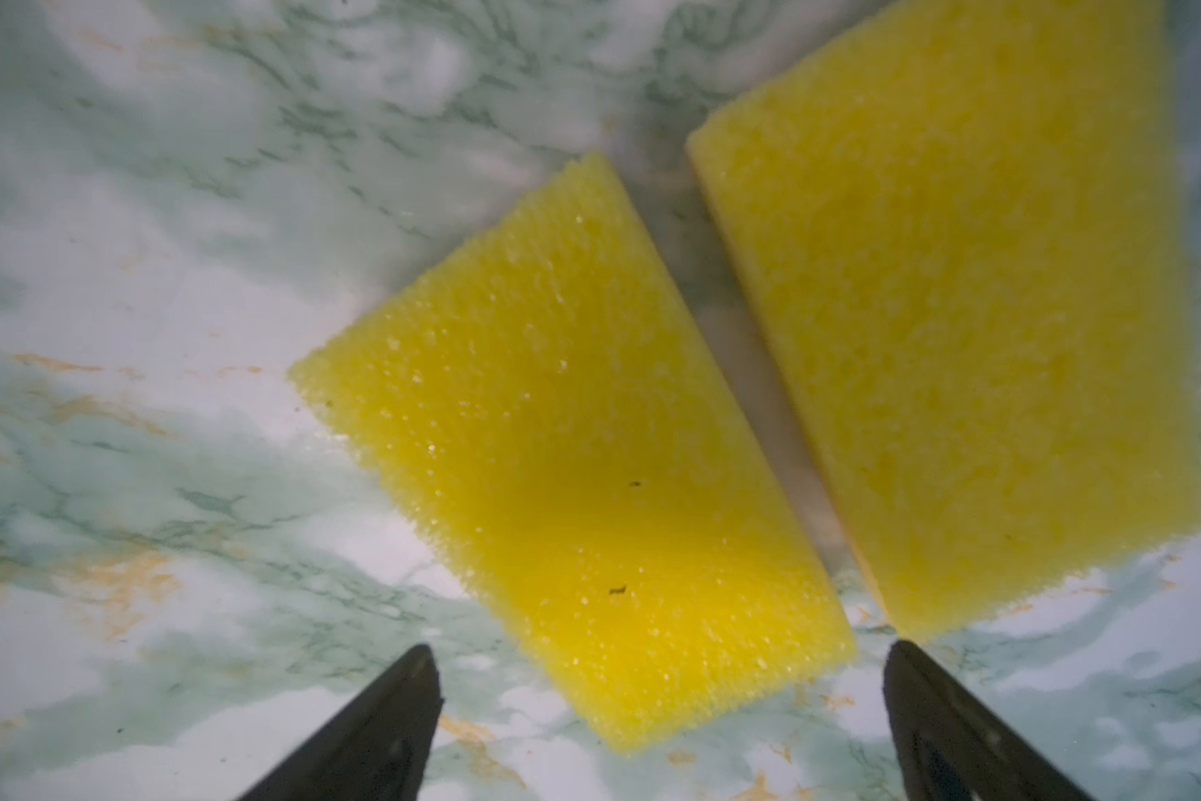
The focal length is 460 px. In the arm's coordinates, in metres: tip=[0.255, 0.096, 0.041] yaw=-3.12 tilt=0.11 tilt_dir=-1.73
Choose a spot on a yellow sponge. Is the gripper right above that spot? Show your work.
Yellow sponge: pixel (528, 396)
Where the gripper would land: (653, 624)
Gap right in the image ≈ -0.023 m
Gap up in the image ≈ 0.052 m
Image right, in the arm's axes = (cos(yaw), sin(yaw)) = (cos(-3.12), sin(-3.12)) = (-1.000, -0.022)
Image up, in the arm's axes = (-sin(yaw), cos(yaw)) = (0.022, -1.000)
Move = gap right × image right + gap up × image up = -0.023 × (-1.000, -0.022) + 0.052 × (0.022, -1.000) = (0.024, -0.051) m
Goal = tip + move = (0.255, 0.096) + (0.024, -0.051) = (0.279, 0.045) m
Length of the move = √(0.024² + (-0.051)²) = 0.056 m
Lined up (within 0.02 m)? 0.056 ≥ 0.02, so no
